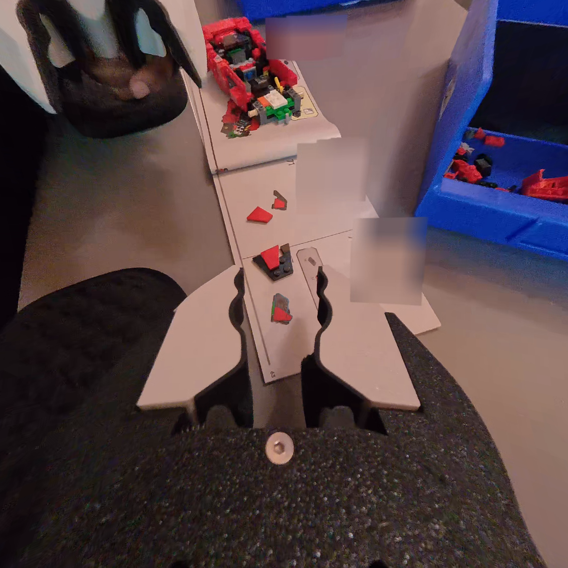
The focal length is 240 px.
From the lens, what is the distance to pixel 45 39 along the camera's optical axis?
0.347ft

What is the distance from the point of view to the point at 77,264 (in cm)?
19.0

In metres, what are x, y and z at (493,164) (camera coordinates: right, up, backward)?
(0.195, 0.111, -0.221)

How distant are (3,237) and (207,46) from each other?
265 mm

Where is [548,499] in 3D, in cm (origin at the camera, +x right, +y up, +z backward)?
(14.4, -11.7, -13.0)

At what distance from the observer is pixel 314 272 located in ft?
0.60

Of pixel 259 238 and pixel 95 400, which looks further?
pixel 259 238

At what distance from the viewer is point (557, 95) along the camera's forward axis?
0.20 meters

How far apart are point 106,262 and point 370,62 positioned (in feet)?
1.21

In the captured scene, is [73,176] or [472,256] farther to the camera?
[73,176]

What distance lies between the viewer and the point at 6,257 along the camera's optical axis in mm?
188

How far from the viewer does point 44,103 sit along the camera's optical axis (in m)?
0.10

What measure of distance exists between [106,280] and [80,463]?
0.485 ft

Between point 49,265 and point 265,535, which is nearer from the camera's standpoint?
point 265,535

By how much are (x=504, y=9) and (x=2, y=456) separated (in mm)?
553

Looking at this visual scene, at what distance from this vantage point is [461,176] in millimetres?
214

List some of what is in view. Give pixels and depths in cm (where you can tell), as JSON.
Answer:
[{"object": "small sub-assembly", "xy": [273, 261], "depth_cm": 18.0}, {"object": "open instruction booklet", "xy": [264, 196], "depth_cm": 21.3}, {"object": "half-built red car", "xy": [245, 73]}]

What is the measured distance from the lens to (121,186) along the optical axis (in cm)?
22.1
